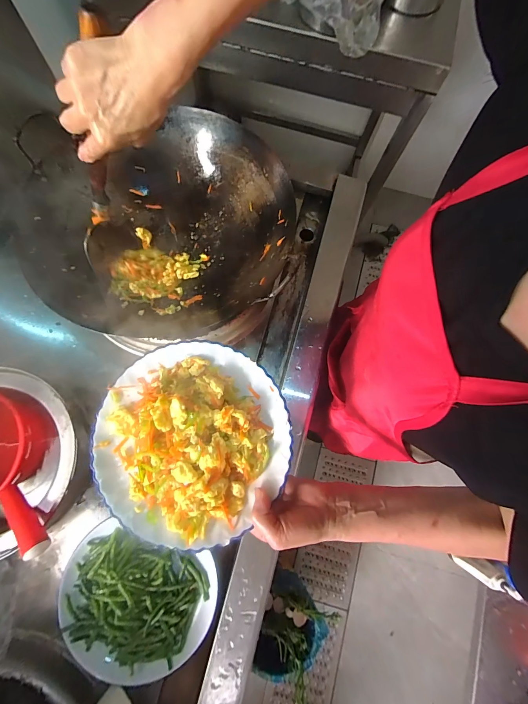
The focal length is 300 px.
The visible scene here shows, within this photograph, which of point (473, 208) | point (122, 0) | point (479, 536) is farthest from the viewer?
point (122, 0)

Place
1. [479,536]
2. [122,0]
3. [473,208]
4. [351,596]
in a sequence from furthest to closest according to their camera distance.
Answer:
[351,596]
[122,0]
[479,536]
[473,208]

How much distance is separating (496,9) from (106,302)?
21.48 inches

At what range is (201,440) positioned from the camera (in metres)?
0.341

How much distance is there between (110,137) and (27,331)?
515 millimetres

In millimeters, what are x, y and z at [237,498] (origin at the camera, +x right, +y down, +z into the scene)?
(-31, 174, 357)

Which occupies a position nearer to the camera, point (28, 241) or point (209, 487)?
point (209, 487)

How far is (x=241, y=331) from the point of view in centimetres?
62.2

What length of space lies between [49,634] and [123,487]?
37.2 cm

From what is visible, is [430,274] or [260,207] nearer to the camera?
[430,274]

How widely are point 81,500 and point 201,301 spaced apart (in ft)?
1.355

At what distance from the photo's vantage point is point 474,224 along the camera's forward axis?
222mm

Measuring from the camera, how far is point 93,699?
44.9cm

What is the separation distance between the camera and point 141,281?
53.9 cm

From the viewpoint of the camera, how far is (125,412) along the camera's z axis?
0.378 m

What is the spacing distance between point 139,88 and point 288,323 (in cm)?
44.4

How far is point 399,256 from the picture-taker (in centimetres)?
28.6

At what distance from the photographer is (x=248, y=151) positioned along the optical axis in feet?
1.767

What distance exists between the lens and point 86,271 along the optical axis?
1.714ft

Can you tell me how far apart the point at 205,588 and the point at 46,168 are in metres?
0.748

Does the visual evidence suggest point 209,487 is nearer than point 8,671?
Yes

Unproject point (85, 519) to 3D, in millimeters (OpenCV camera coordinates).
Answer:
(-324, 304, 546)

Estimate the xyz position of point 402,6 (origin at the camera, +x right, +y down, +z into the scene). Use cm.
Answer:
(28.1, -70.0, 61.1)
